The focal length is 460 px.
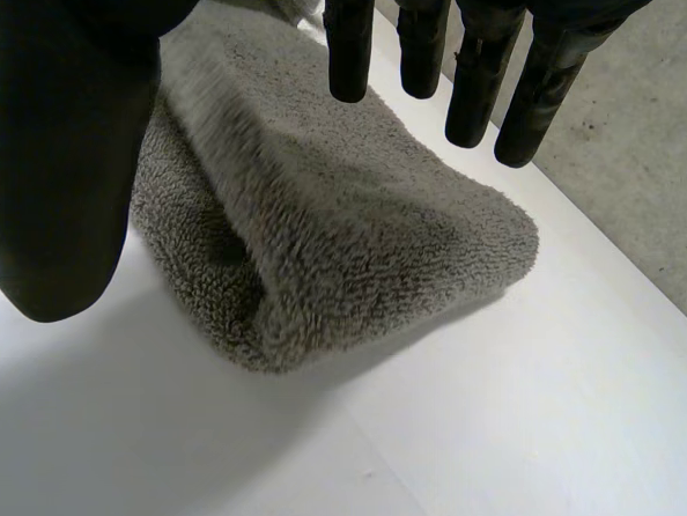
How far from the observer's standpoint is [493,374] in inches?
9.24

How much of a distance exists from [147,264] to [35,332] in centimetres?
4.3

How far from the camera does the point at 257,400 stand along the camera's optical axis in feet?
0.492

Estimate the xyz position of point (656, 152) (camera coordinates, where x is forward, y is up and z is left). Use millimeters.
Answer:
(545, 125, -369)

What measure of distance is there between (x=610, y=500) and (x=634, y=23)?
533 millimetres

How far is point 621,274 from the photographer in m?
0.508

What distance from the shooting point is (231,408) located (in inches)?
5.64

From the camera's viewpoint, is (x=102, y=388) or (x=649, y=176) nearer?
(x=102, y=388)

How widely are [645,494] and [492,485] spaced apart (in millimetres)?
124

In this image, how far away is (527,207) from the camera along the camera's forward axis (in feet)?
1.523

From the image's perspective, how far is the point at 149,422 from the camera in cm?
12.8

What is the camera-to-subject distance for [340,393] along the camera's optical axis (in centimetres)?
17.1

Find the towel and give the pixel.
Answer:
(345, 242)

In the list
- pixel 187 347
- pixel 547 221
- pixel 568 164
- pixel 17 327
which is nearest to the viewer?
pixel 17 327

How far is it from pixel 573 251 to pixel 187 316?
0.415m

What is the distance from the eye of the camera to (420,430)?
0.182 m

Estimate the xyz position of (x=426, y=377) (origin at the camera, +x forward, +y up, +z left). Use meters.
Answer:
(0.204, -0.054, -0.037)

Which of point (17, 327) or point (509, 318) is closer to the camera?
point (17, 327)
